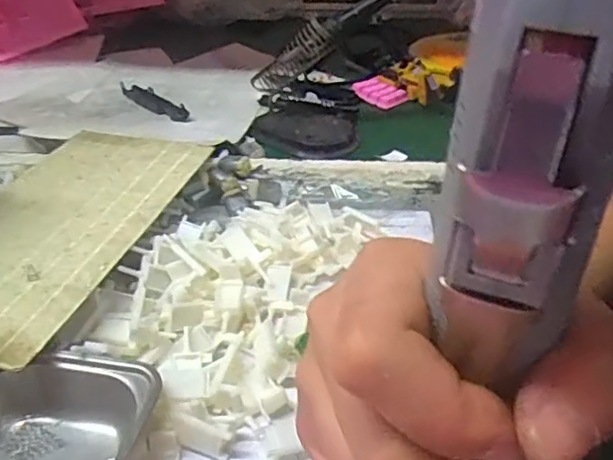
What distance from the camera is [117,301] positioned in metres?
0.417

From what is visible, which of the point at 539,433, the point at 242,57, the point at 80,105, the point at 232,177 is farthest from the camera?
the point at 242,57

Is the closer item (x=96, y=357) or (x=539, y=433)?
(x=539, y=433)

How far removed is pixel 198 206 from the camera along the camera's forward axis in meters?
0.545

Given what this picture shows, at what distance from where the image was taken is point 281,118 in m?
0.669

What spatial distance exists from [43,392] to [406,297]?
0.299 meters

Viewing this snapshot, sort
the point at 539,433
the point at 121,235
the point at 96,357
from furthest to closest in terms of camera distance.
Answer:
the point at 121,235 → the point at 96,357 → the point at 539,433

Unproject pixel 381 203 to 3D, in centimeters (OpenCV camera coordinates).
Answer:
(6.6, -2.3, 53.8)

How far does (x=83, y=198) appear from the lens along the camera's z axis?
18.73 inches

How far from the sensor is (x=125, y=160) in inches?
20.52

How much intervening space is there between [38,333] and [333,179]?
297mm

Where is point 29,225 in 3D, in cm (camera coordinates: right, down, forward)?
(-20.4, -0.3, 44.4)

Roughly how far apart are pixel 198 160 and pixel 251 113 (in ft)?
0.609

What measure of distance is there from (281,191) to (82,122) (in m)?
0.259

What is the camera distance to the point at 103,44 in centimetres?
89.0

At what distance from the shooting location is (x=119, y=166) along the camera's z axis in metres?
0.511

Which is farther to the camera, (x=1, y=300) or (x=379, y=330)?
(x=1, y=300)

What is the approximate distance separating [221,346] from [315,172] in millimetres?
224

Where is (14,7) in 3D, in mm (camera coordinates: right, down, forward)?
(-403, -307, 832)

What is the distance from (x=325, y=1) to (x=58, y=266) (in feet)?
2.774

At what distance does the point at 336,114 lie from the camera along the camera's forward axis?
69.0 centimetres

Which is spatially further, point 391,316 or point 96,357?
point 96,357

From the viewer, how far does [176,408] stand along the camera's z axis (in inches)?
13.68
